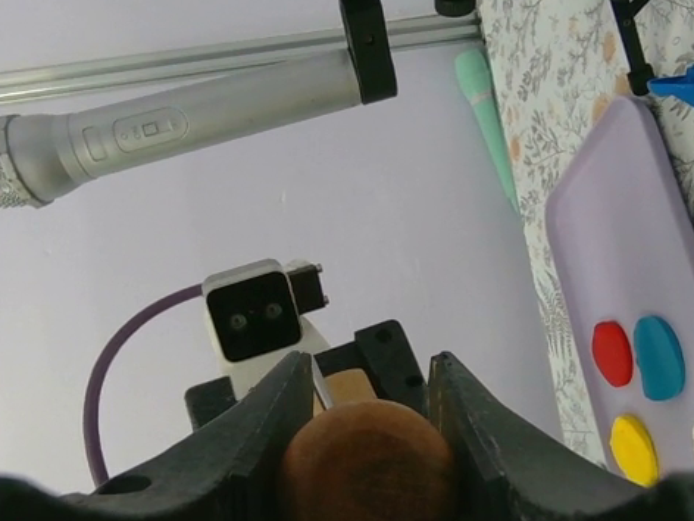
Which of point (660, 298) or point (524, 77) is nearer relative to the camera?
point (660, 298)

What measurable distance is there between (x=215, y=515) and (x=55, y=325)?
822 mm

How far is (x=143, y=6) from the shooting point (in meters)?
0.843

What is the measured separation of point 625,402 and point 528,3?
1.272ft

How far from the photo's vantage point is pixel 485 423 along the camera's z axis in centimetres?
9.6

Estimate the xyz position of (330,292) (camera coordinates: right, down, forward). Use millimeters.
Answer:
(-21, 41, 820)

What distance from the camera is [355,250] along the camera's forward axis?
83.0 cm

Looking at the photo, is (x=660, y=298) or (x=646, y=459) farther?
(x=646, y=459)

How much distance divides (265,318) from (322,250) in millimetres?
526

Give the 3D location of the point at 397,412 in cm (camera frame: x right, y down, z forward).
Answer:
(0.8, 2.3, 9.4)

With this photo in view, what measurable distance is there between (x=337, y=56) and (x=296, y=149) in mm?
514

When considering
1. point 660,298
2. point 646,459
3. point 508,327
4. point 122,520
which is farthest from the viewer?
point 508,327

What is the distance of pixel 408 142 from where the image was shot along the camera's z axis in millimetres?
855

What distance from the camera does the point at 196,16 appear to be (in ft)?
2.767

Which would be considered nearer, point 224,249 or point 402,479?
point 402,479

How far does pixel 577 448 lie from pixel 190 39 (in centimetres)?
68.6

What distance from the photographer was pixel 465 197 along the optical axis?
0.845m

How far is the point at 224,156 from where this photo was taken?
2.768 ft

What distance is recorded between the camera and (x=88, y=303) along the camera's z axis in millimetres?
812

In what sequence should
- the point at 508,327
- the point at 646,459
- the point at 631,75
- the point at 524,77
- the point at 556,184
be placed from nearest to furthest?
the point at 631,75, the point at 646,459, the point at 556,184, the point at 524,77, the point at 508,327

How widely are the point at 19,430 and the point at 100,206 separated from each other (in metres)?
0.294

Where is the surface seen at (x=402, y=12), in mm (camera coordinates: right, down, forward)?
(72, -319, 830)

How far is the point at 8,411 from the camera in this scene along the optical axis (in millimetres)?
791
